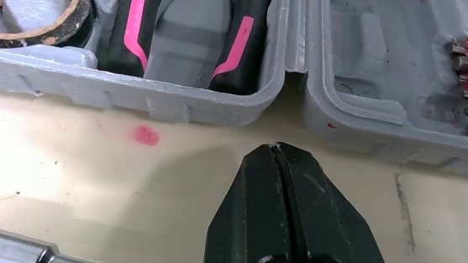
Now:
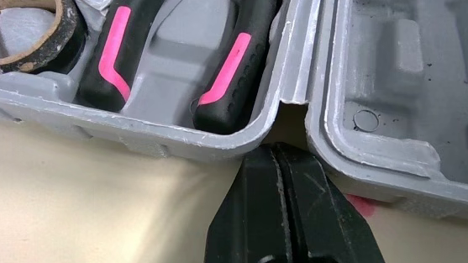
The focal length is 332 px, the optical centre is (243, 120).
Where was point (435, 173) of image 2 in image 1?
[406, 122]
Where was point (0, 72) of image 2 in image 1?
[24, 45]
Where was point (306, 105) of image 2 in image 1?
[306, 73]
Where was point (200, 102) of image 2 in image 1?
[217, 71]
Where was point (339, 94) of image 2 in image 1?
[331, 65]
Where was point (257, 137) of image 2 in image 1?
[273, 96]
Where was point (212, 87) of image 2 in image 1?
[227, 59]
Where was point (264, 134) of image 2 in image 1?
[276, 95]
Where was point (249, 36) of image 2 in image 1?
[252, 19]
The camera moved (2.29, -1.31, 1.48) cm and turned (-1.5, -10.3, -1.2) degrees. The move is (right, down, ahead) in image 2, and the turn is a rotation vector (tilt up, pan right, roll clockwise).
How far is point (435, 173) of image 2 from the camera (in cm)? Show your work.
Same point in image 1: (406, 122)
Lens distortion: small
Corrected for the turn = (406, 122) rotated by (1.5, 10.3, 1.2) degrees = (488, 117)
Disparity in y = 117 - 173 = -56 px
Pixels from centre = 117 - 120 = -3 px
Depth = (focal length * move down - pixels from centre * move ahead) / disparity = (332 * (-1.31) - (-3) * 1.48) / (-56) = (-434.92 - (-4.44)) / (-56) = -430.48 / (-56) = 7.7 cm
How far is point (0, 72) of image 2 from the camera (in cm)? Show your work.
Same point in image 1: (24, 45)
Lens distortion: small
Corrected for the turn = (24, 45) rotated by (1.5, 10.3, 1.2) degrees = (102, 40)
Disparity in x = 102 - 0 = 102 px
Pixels from centre = 102 - 243 = -141 px
Depth = (focal length * move right - pixels from centre * move ahead) / disparity = (332 * 2.29 - (-141) * 1.48) / 102 = (760.28 - (-208.68)) / 102 = 968.96 / 102 = 9.5 cm
